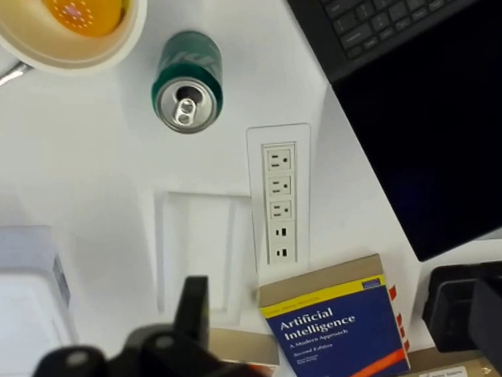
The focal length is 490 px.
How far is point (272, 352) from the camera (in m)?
0.797
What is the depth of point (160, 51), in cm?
52.2
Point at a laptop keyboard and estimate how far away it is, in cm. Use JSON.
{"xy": [369, 19], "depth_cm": 50.3}
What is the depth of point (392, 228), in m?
0.688
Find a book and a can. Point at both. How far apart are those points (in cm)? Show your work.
Book: at (334, 322), depth ≈ 74.0 cm
Can: at (189, 79), depth ≈ 42.1 cm
Difference across the image ≈ 32.1 cm
Depth difference = 74.0 - 42.1 = 31.9 cm
Total distance = √(difference across the image² + depth difference²) = √(32.1² + 31.9²) = 45.3 cm
